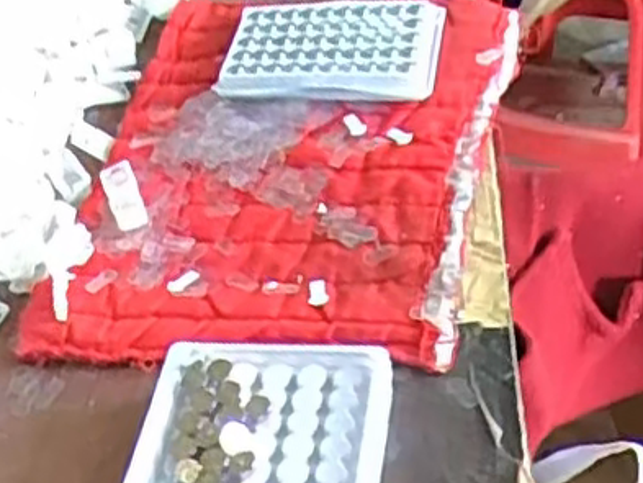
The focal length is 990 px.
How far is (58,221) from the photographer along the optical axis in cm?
54.0

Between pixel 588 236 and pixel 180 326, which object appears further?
pixel 588 236

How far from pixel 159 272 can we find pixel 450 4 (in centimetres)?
28.3

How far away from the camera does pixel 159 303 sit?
0.494m

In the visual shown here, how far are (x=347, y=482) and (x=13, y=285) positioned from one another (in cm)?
22.8

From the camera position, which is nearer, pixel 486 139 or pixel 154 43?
pixel 486 139

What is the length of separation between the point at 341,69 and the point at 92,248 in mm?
186

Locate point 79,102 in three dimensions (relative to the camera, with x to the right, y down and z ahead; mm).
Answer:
(-153, -88, 629)

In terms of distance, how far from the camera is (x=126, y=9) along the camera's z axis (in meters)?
0.702

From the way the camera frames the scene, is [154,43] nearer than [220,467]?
No

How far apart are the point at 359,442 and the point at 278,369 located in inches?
2.00

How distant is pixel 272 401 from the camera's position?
0.416 meters

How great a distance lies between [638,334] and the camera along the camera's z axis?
0.740 m

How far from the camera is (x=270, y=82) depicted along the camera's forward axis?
60.4 cm

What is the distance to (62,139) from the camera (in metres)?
0.586

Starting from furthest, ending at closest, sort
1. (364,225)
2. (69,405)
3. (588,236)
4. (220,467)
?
(588,236) → (364,225) → (69,405) → (220,467)

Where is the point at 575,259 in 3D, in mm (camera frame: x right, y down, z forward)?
(199, 14, 777)

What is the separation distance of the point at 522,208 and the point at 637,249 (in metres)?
0.138

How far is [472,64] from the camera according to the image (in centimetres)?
61.5

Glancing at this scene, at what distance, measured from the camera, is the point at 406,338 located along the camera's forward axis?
1.498 ft

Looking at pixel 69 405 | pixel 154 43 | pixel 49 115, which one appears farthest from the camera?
pixel 154 43

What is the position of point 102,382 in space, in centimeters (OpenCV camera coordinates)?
(-10.4, 6.7, 47.2)

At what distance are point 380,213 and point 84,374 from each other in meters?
0.171
